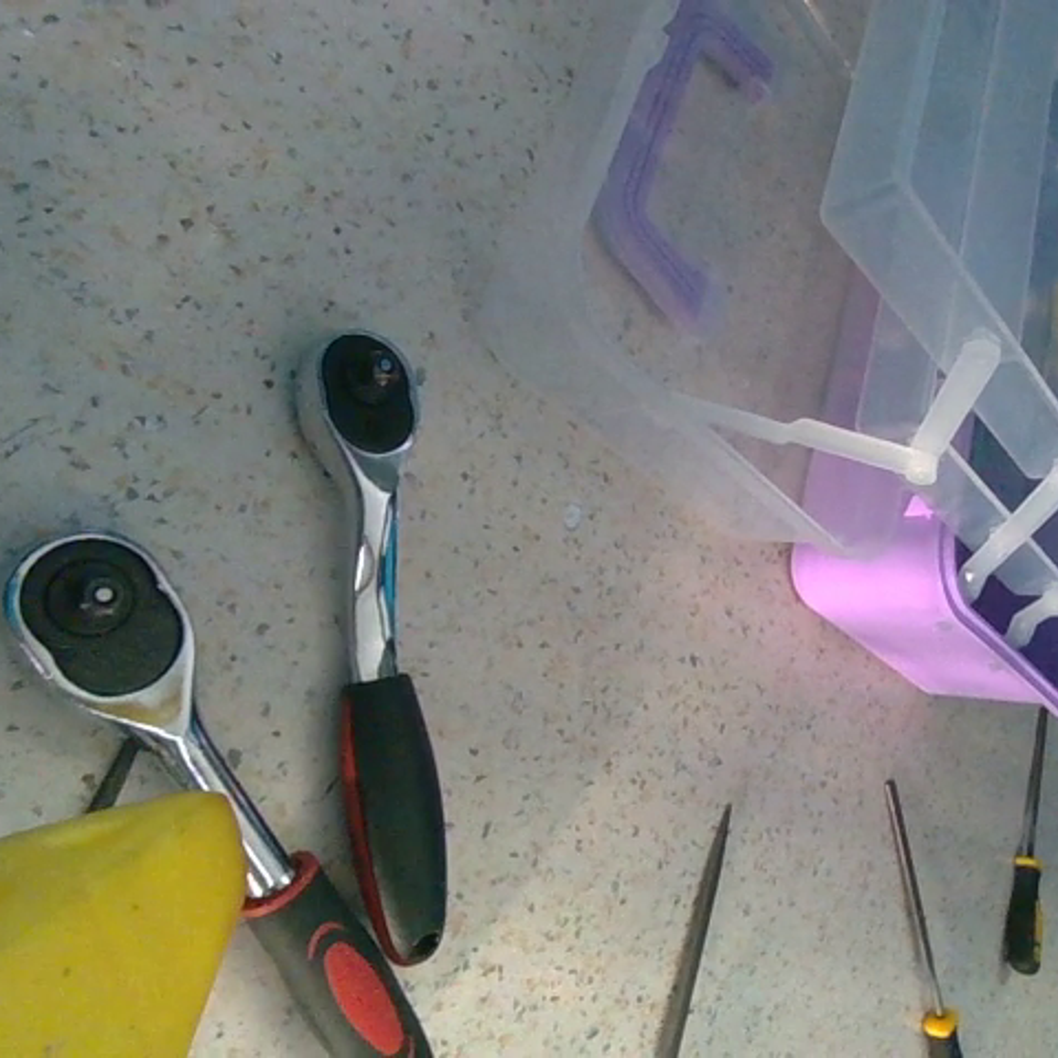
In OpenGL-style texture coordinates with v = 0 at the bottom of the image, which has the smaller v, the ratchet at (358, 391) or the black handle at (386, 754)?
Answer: the black handle
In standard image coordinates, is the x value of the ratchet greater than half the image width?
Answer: no
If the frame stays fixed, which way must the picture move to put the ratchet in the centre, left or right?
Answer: right
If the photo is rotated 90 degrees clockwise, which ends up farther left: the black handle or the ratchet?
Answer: the black handle
